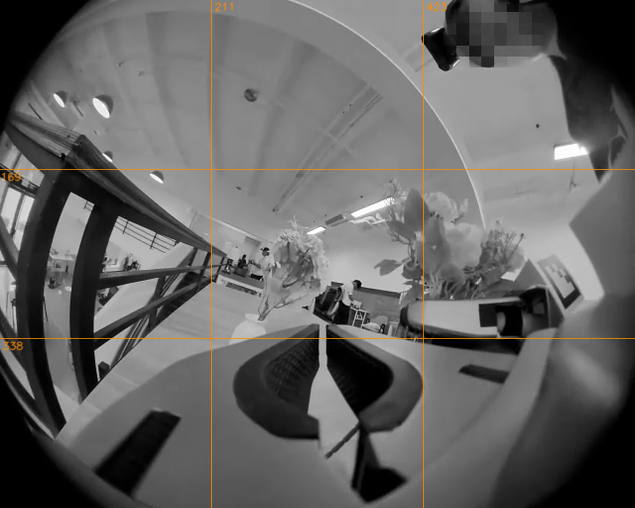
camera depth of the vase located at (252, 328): 0.2 metres.
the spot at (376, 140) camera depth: 2.1 metres.
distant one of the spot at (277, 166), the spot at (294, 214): The spot at (294, 214).
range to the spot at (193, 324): 0.3 metres.
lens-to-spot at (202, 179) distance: 4.2 metres.
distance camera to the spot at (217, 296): 0.7 metres.
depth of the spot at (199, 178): 4.2 metres.
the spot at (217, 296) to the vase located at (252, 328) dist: 0.6 metres.
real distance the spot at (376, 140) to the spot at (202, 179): 5.6 metres.
